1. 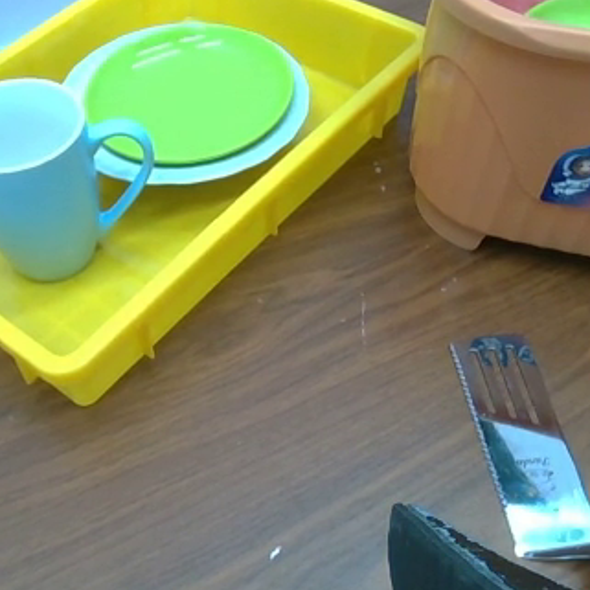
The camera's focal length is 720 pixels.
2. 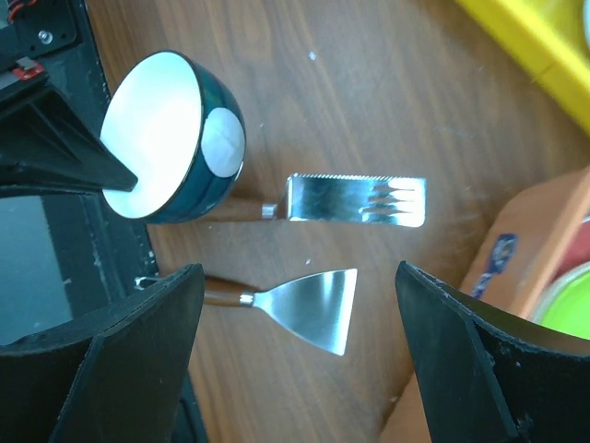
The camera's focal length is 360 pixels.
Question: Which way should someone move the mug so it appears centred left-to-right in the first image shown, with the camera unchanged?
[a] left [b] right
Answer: [b] right

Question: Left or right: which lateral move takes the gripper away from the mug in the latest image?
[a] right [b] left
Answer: [a] right

